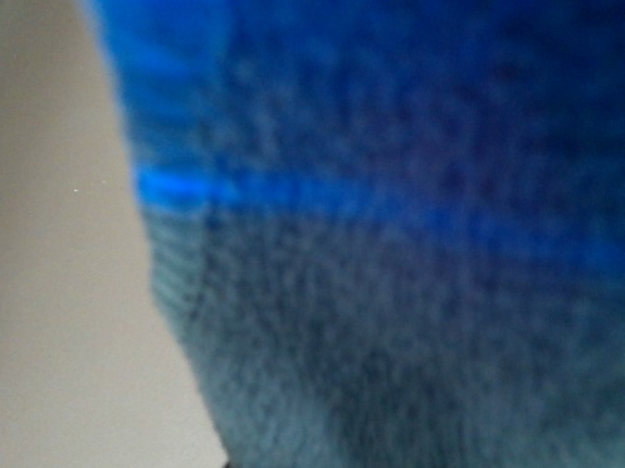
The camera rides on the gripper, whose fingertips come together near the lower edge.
To bring the tool in line with the towel seen at x=458, y=204, nudge it right.
The distance between the lens and the towel seen at x=458, y=204 is 8.5cm.
The vertical component of the towel seen at x=458, y=204's offset from the gripper axis, in the wrist image, is 8.1cm up.
